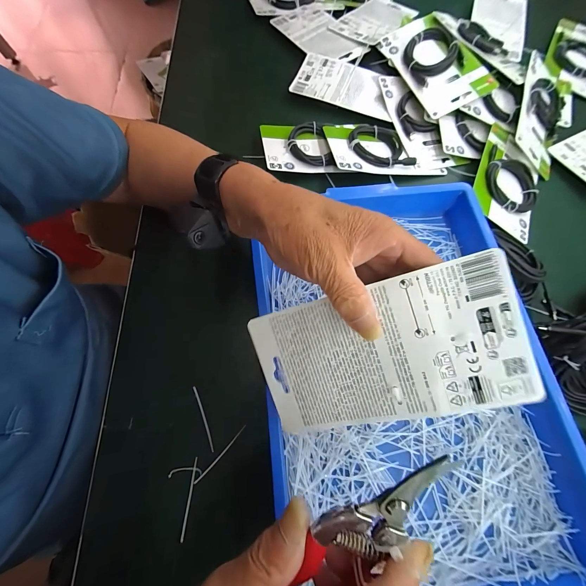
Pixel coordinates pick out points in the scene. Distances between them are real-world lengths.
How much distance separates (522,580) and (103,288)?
0.60 meters

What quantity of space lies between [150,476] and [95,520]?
0.190 feet

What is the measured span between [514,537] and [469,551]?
0.05 metres

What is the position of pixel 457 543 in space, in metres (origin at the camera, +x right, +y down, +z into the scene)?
(0.151, 0.230, 0.242)

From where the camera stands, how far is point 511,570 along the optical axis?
0.773 feet

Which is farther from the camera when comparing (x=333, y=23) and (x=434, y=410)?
(x=333, y=23)

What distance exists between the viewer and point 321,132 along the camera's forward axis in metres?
0.41

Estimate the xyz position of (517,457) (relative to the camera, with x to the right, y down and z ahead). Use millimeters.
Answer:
(224, 164, 263)

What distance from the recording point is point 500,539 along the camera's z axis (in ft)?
0.80

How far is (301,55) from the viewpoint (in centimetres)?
47.0

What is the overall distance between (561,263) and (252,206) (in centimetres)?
44.8

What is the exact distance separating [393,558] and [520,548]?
0.716ft

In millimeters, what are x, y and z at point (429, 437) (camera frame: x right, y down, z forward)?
(140, 148, 270)

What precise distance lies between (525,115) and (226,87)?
1.666 ft

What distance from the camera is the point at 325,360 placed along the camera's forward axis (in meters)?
0.20

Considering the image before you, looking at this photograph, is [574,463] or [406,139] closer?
[574,463]

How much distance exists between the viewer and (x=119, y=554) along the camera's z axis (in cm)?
25.3

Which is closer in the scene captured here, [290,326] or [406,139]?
[290,326]

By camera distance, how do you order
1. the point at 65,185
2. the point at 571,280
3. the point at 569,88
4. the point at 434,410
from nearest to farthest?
the point at 434,410 → the point at 65,185 → the point at 571,280 → the point at 569,88

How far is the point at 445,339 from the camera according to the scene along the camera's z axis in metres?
0.17

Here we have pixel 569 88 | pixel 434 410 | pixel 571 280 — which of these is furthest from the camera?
pixel 569 88

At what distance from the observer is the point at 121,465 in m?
0.33

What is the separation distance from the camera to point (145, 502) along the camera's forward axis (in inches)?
11.74
